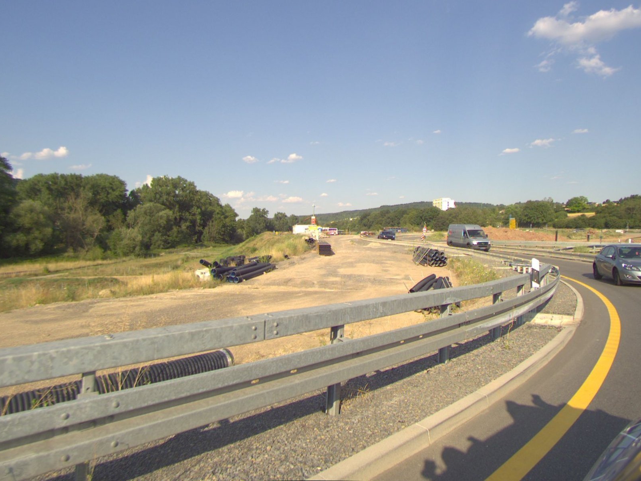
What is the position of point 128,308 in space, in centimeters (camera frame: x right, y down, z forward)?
(-648, 222, 1333)

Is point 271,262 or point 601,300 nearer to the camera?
point 601,300

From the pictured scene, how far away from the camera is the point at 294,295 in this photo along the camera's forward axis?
56.9 ft

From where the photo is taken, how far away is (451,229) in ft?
139

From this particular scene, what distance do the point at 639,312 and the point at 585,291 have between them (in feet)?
14.2

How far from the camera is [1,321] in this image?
1107 centimetres

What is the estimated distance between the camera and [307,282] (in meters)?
21.9

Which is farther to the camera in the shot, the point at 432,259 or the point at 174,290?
the point at 432,259

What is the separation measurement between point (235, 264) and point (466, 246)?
67.9ft

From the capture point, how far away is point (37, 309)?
13.1 meters

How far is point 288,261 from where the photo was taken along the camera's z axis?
101 feet

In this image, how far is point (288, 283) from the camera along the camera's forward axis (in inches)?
849

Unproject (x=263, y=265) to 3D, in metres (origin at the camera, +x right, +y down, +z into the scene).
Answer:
(-3.83, 1.65, 26.64)

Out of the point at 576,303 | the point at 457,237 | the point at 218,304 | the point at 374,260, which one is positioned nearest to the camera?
the point at 576,303

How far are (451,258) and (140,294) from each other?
21.0 m

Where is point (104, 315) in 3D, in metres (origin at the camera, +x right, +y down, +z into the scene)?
(-6.59, 2.20, 12.03)

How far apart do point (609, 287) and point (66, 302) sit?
757 inches

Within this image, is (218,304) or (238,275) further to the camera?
(238,275)

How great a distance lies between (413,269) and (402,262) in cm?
415

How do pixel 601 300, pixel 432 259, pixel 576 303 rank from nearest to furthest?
1. pixel 576 303
2. pixel 601 300
3. pixel 432 259

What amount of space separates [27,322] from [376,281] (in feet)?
52.1

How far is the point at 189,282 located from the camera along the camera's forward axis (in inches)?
887

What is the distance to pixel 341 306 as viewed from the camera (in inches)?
550
